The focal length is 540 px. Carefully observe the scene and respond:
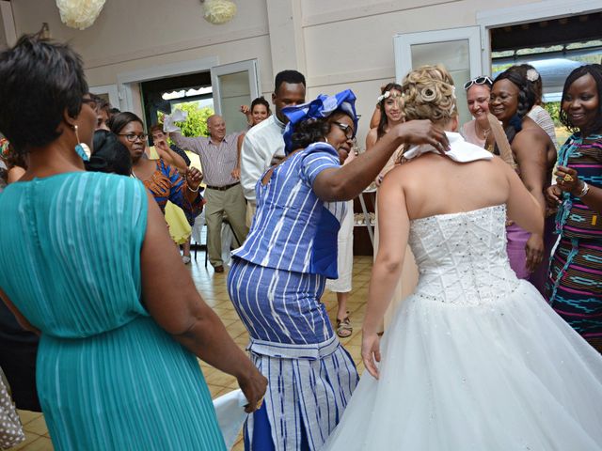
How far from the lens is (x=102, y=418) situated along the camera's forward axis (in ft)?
3.97

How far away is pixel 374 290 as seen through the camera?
1.86m

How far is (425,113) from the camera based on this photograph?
186 cm

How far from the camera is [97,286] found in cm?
112

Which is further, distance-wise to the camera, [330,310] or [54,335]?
[330,310]

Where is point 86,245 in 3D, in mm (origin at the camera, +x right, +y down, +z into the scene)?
(-438, 41, 1095)

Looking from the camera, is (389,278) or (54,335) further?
(389,278)

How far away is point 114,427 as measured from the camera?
1213mm

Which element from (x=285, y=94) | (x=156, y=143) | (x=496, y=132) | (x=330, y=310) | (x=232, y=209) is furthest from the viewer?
(x=232, y=209)

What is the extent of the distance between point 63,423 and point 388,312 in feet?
8.64

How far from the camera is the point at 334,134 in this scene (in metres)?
2.11

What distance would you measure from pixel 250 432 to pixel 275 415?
14cm

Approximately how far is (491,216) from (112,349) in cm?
134

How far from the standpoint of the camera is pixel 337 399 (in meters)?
2.14

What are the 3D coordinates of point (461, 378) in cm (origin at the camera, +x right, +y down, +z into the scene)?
(52, 49, 173)

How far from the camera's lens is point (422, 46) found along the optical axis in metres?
6.50

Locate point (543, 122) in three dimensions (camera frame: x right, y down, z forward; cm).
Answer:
(179, -76, 397)

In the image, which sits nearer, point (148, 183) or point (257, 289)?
point (257, 289)

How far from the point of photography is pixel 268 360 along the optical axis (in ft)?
6.97

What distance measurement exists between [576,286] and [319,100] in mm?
1521

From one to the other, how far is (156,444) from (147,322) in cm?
28

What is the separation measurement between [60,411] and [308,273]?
1035 mm

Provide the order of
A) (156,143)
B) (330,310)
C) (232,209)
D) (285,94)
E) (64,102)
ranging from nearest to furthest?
(64,102) < (285,94) < (330,310) < (156,143) < (232,209)
